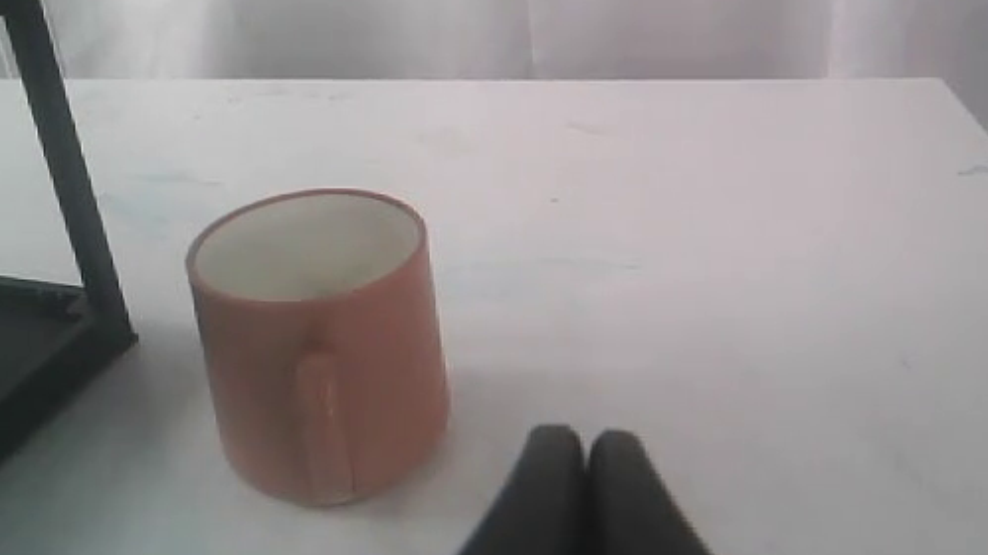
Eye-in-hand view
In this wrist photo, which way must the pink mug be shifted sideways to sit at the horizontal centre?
Right
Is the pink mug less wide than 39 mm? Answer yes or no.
No
